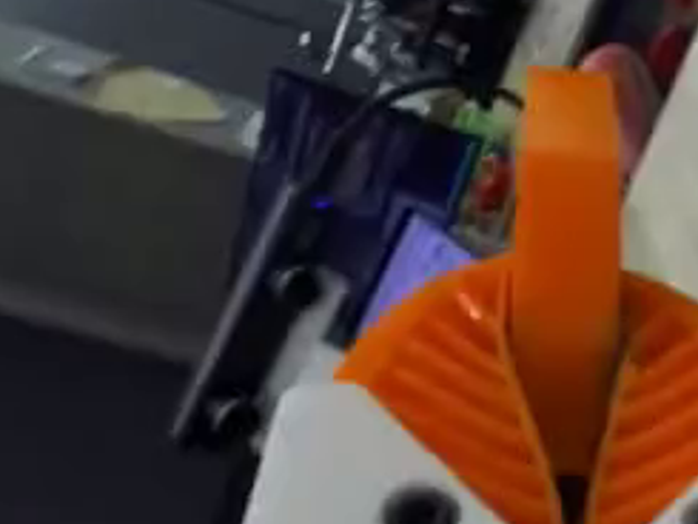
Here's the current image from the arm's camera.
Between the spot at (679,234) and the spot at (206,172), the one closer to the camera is the spot at (679,234).
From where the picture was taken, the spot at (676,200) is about 2.9 feet away.
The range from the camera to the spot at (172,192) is 7.0 feet.
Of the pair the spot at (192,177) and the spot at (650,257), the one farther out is the spot at (192,177).
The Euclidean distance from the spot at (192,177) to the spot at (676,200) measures 4.6 feet.
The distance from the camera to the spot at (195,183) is 7.1 feet.
